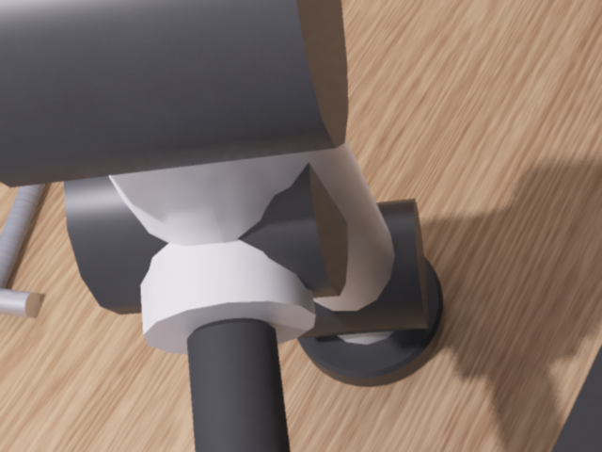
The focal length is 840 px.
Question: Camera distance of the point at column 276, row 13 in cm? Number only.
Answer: 22.9

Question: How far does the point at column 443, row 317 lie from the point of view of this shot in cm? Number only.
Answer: 76.0

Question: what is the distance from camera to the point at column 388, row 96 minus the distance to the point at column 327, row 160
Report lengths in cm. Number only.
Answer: 52.1

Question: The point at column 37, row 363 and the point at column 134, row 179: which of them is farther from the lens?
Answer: point at column 37, row 363

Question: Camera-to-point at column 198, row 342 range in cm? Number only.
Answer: 38.4

